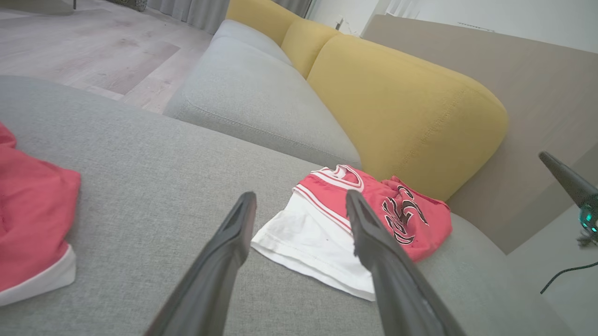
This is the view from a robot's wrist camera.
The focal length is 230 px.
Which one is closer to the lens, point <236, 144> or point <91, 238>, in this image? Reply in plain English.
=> Point <91, 238>.
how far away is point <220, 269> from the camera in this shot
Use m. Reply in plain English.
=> The depth is 0.067 metres.
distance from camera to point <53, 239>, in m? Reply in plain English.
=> The camera is 0.131 metres from point <53, 239>.
